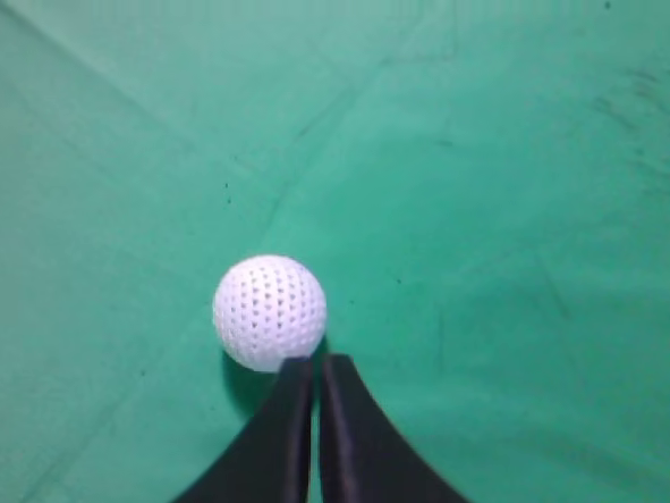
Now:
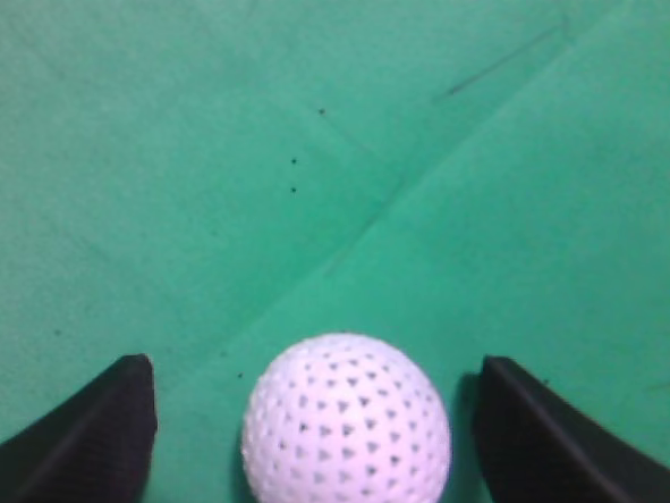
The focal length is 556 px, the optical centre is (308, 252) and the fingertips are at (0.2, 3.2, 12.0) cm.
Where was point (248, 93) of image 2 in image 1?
[197, 156]
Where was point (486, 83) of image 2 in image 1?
[320, 125]
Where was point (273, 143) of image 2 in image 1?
[214, 180]
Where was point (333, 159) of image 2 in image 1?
[246, 180]
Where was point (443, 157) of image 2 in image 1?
[307, 167]
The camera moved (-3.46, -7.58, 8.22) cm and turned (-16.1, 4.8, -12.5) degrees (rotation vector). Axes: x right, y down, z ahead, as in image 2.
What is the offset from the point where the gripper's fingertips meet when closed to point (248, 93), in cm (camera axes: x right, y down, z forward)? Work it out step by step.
Same point in image 1: (197, 156)
Lens distortion: small
Without the rotation = (197, 156) rotated by (16.1, -4.8, 12.5) degrees = (179, -52)
Shift in y = -52 - 93 = -145 px
Pixels from centre = -52 - 252 = -304 px
Depth = (focal length · move down - pixels from centre · move ahead) / shift = (556 · (-7.58) - (-304) · 8.22) / (-145) = (-4214.48 - (-2498.88)) / (-145) = -1715.6 / (-145) = 11.8 cm
Right of the camera = (x - centre x) · depth / focal length = (248 - 308) · 11.8 / 556 = -1.3 cm
Down from the camera = (y - centre y) · depth / focal length = (93 - 252) · 11.8 / 556 = -3.4 cm
From the fingertips = (right, down, depth) - fingertips = (-1.3, -3.4, 11.8) - (0.2, 3.2, 12.0) = (-1.5, -6.6, -0.2) cm
Would closing now pinch that exact spot? no
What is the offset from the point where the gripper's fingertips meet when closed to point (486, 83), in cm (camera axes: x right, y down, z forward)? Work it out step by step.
Same point in image 1: (320, 125)
Lens distortion: small
Without the rotation = (320, 125) rotated by (16.1, -4.8, 12.5) degrees = (321, -53)
Shift in x = 321 - 486 = -165 px
Pixels from centre = 321 - 308 = 13 px
Depth = (focal length · move right - pixels from centre · move ahead) / shift = (556 · (-3.46) - 13 · 8.22) / (-165) = (-1923.76 - 106.86) / (-165) = -2030.62 / (-165) = 12.3 cm
Right of the camera = (x - centre x) · depth / focal length = (486 - 308) · 12.3 / 556 = 3.9 cm
Down from the camera = (y - centre y) · depth / focal length = (83 - 252) · 12.3 / 556 = -3.7 cm
From the fingertips = (right, down, depth) - fingertips = (3.9, -3.7, 12.3) - (0.2, 3.2, 12.0) = (3.7, -6.9, 0.3) cm
Would closing now pinch that exact spot? no
